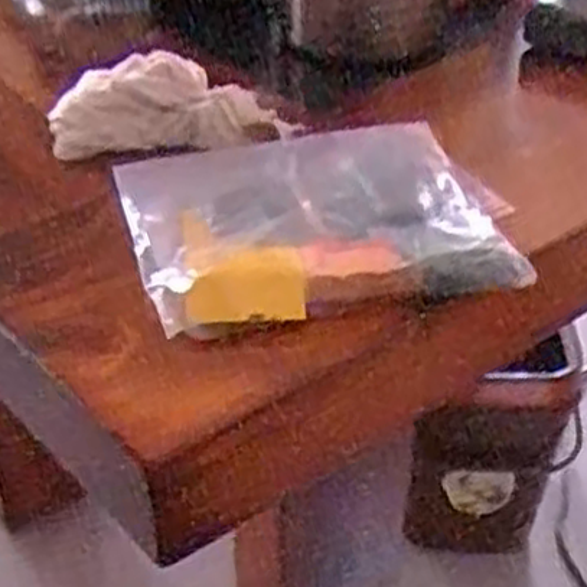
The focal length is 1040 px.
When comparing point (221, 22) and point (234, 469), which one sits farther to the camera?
point (221, 22)

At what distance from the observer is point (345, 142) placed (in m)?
0.59

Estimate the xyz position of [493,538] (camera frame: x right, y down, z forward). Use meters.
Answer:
(0.237, 0.290, 1.218)

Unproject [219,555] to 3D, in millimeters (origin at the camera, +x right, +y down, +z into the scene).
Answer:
(-89, 316, 1228)

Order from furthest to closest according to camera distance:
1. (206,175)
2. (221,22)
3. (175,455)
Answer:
1. (221,22)
2. (206,175)
3. (175,455)

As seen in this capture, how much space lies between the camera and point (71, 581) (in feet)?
4.20

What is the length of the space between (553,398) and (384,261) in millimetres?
735

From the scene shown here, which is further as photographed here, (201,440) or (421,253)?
(421,253)

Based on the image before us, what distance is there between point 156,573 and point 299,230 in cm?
85.2

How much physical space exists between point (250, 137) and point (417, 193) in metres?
0.12

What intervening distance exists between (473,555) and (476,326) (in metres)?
0.80

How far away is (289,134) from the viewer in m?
0.61

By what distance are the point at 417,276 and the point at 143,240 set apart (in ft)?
0.45

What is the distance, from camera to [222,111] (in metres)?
0.62

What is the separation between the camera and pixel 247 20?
35.01 inches

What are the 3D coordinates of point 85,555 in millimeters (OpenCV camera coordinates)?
(-264, 333, 1290)

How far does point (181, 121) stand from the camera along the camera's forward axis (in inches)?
24.08

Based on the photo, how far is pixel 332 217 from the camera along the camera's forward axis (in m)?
0.52

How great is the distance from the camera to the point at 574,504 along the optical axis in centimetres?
142.0

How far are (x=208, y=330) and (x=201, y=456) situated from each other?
59 mm

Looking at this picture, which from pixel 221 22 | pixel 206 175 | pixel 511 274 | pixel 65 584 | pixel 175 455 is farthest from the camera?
pixel 65 584

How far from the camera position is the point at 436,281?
0.48 meters

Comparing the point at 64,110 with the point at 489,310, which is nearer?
the point at 489,310
